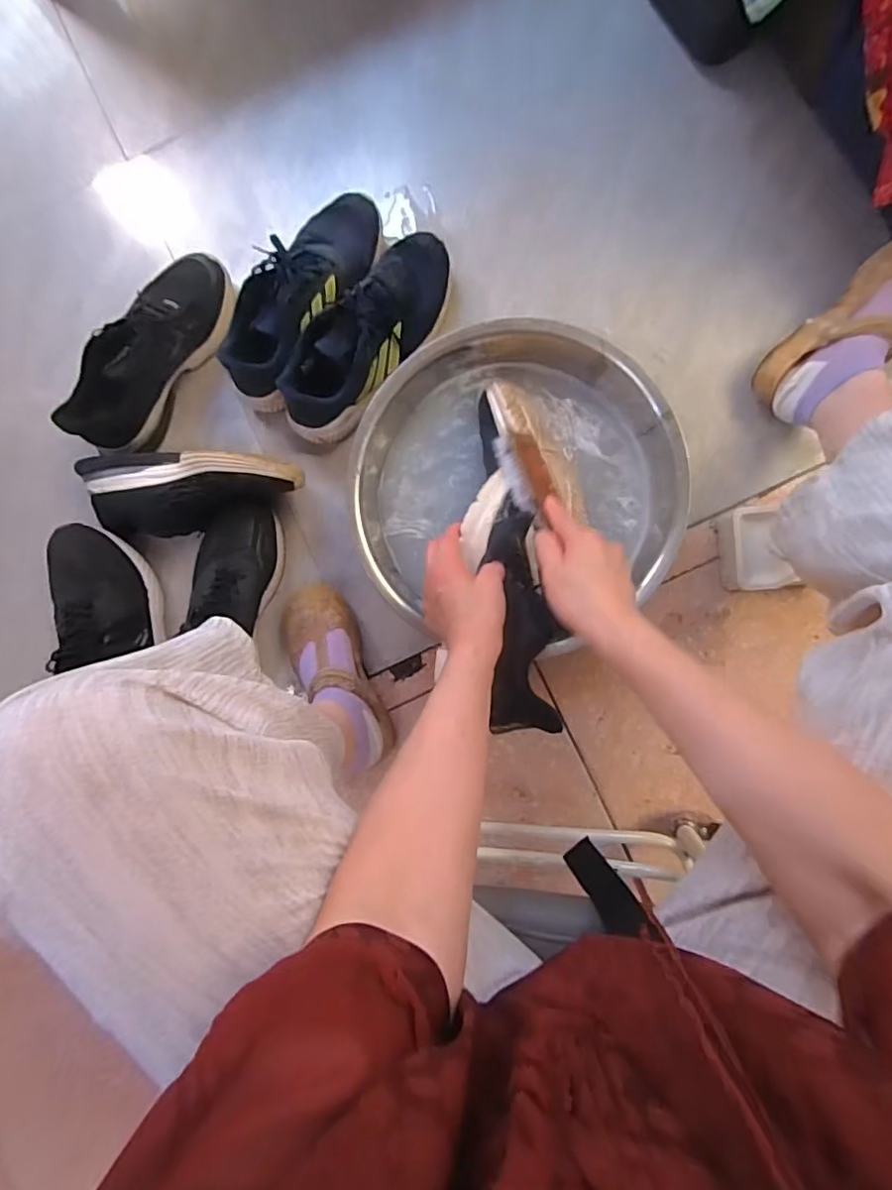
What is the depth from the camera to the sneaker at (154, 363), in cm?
73.8
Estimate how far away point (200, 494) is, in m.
0.673
